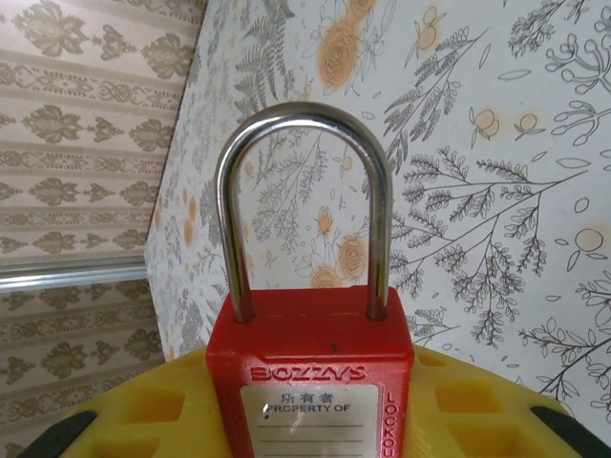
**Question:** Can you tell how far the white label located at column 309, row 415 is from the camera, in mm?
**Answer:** roughly 79 millimetres

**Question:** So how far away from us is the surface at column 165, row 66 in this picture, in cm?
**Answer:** roughly 52.7 centimetres

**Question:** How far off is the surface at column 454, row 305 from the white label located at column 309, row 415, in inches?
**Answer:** roughly 5.4 inches

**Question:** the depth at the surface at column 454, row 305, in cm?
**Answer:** roughly 19.3 centimetres

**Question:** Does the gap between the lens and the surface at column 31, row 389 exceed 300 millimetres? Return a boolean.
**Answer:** true

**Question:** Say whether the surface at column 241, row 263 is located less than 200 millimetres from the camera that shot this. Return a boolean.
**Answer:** true

